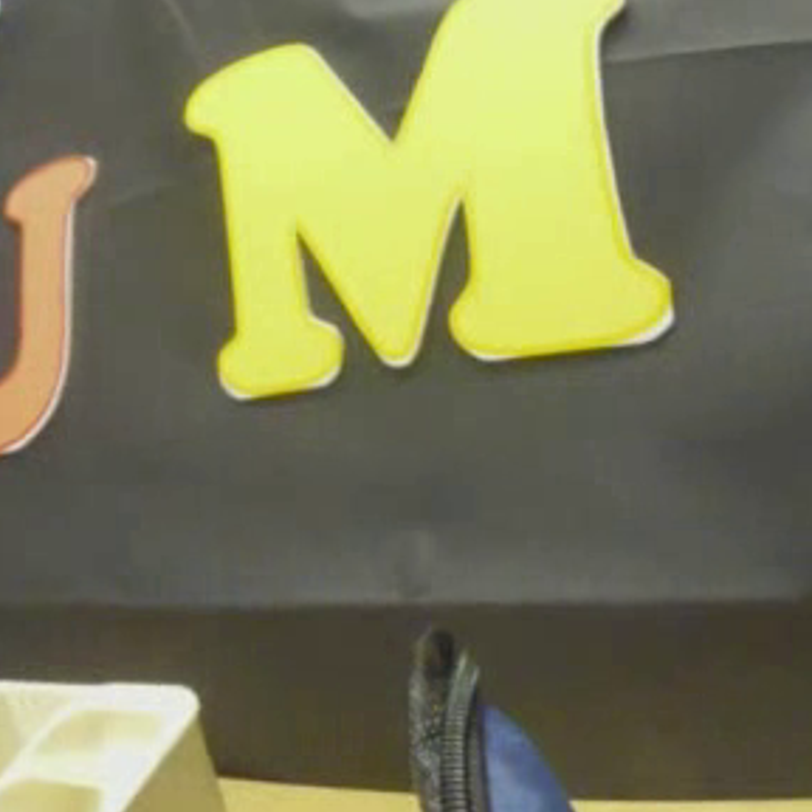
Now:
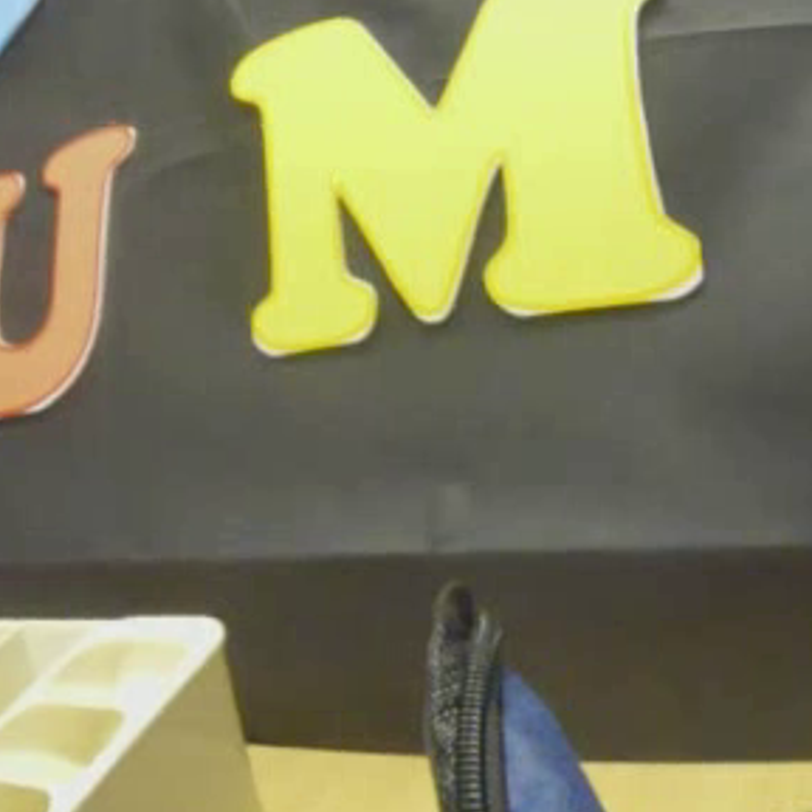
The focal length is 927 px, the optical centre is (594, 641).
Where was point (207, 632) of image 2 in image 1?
[183, 704]
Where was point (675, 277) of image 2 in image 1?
[644, 319]
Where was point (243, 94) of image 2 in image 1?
[198, 126]
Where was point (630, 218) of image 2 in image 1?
[596, 256]
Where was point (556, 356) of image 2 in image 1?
[526, 399]
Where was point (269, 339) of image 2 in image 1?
[236, 382]
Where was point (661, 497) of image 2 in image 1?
[635, 546]
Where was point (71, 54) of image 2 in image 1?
[28, 80]
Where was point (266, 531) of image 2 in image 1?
[242, 576]
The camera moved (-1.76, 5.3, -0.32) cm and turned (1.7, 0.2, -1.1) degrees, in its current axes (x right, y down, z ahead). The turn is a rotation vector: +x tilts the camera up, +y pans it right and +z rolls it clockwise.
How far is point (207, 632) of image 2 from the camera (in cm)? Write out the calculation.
Same point in image 1: (183, 704)
Lens distortion: too large to triangulate
Depth by eye: about 45.9 cm
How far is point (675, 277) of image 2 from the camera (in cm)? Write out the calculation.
Same point in image 1: (644, 319)
Lens distortion: too large to triangulate
Depth by eye: about 53.4 cm
